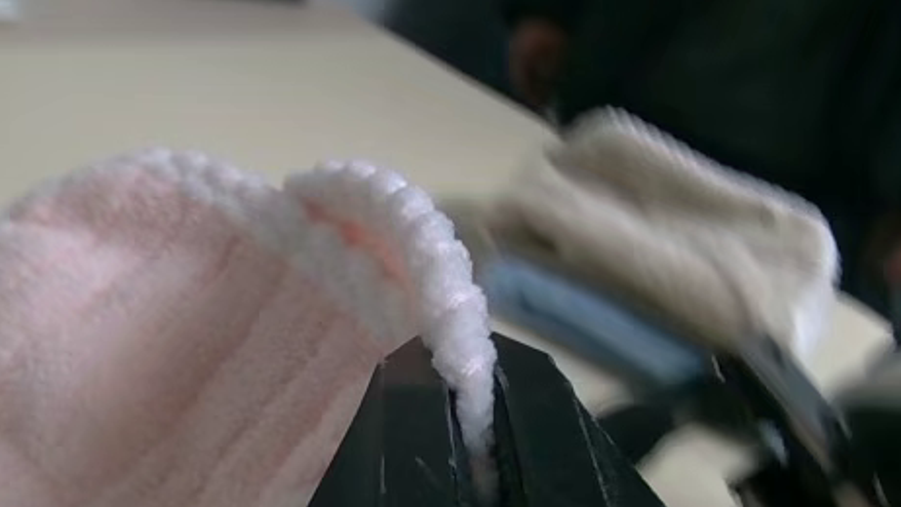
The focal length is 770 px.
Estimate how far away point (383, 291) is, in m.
0.102
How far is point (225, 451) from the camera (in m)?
0.113
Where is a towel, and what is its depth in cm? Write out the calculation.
Location: (703, 246)
Edges: (515, 176), (834, 288)
Size in the image = √((834 − 515)² + (288 − 176)²) = 338 px
True size ≈ 17.1 cm
Depth = focal length × true size ÷ size in the image = 770 × 17.1 ÷ 338 = 39.0 cm
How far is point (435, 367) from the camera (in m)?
0.078
